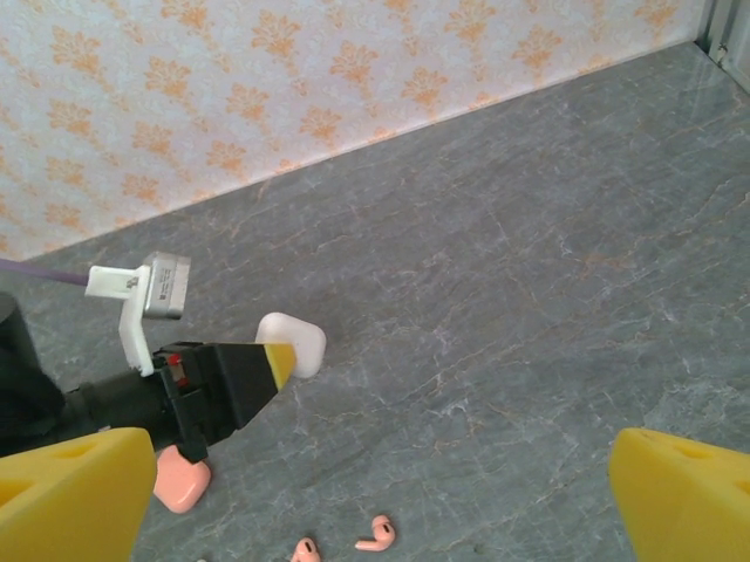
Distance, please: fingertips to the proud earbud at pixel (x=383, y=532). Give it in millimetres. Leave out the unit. 288
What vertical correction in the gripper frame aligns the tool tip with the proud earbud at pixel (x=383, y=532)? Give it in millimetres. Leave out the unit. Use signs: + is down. 245
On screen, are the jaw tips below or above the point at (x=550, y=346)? below
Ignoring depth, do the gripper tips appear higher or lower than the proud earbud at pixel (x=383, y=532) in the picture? higher
